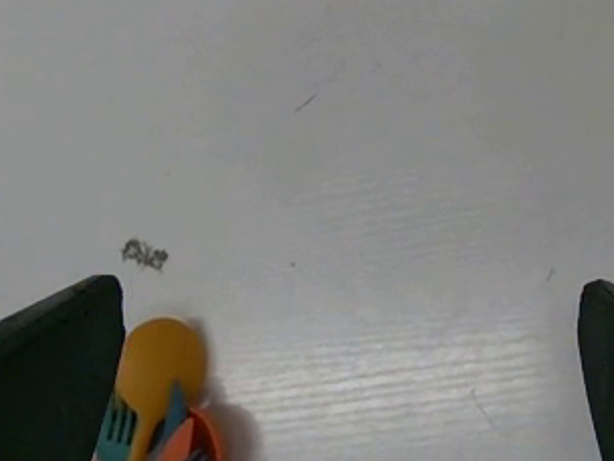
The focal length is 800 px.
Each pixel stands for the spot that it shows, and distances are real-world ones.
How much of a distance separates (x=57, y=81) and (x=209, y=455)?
0.758 feet

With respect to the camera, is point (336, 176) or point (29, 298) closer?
point (336, 176)

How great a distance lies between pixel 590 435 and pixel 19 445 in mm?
245

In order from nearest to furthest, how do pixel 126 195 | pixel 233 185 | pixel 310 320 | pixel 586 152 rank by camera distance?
pixel 586 152, pixel 310 320, pixel 233 185, pixel 126 195

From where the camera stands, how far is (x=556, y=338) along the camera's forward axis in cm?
31.2

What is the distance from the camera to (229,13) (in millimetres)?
411

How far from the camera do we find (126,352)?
37.2cm

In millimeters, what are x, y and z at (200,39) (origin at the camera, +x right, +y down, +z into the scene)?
(-55, -100, 417)

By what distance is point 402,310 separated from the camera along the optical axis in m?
0.345

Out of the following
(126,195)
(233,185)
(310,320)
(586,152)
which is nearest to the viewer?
(586,152)

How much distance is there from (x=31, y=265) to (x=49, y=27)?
139mm

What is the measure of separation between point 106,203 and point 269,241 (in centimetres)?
10.4

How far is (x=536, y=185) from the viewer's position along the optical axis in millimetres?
325

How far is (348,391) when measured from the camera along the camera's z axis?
1.152 feet

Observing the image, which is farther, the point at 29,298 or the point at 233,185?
the point at 29,298

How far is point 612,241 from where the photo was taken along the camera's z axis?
1.008 feet

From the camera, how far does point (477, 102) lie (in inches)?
13.47

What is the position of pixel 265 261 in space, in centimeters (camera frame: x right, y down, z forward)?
(-1.9, 1.5, 38.0)

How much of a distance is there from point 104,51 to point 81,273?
12.3 cm

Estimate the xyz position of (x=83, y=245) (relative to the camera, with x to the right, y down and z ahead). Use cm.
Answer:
(-11.7, 0.8, 43.3)

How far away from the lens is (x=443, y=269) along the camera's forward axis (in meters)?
0.338

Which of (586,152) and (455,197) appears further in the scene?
(455,197)

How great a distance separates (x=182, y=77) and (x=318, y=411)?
18.6 cm
